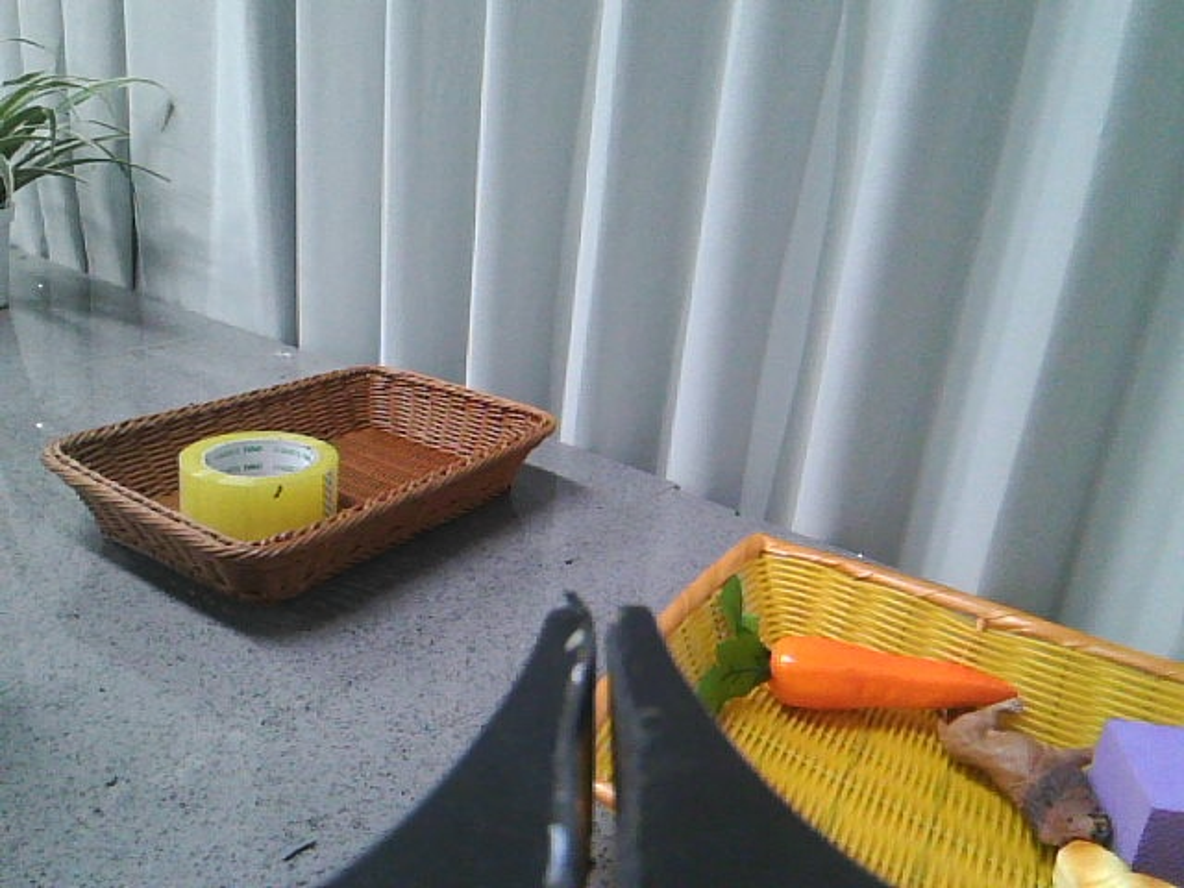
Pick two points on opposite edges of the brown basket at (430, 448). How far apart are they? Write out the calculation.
True size ≈ 35.2 cm
Edge pixels: (104, 533), (554, 427)
Size in pixels = √((554 - 104)² + (533 - 427)²) = 462 px
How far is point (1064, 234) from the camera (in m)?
0.618
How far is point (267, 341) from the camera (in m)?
1.182
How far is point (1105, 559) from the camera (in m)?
0.693
